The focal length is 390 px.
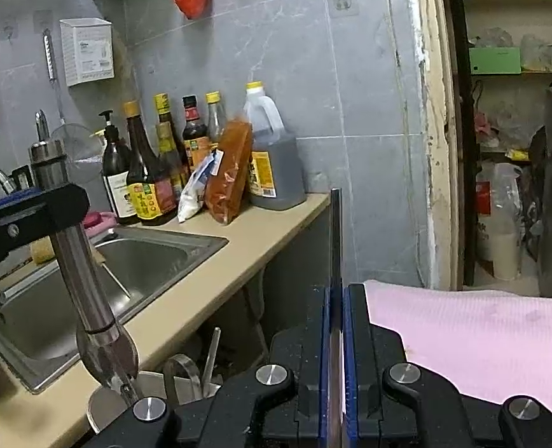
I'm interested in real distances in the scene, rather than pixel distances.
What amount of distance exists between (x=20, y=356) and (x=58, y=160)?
443mm

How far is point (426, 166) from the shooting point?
2.231 ft

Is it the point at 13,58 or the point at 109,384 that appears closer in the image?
the point at 109,384

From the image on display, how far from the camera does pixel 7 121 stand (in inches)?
26.75

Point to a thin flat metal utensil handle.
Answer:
(337, 239)

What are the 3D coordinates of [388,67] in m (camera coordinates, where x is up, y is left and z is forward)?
(0.279, -0.195, 0.635)

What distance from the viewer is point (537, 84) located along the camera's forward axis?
4.824ft

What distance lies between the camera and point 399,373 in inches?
3.01

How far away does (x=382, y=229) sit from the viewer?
77.7cm

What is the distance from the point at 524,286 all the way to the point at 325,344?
1721mm

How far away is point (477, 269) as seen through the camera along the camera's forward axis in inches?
61.76

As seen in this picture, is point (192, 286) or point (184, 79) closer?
point (192, 286)

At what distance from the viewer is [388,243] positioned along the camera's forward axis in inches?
30.80

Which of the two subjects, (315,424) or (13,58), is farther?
(13,58)

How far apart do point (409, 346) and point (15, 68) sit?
0.900 metres

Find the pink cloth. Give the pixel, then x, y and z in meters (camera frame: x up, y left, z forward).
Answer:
(549,341), at (-0.120, -0.258, 0.298)

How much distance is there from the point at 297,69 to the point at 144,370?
1.956 ft

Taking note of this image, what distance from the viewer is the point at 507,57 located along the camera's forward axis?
137.7 centimetres

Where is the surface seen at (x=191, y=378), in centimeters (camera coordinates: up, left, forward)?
(-8.9, 5.1, 21.2)
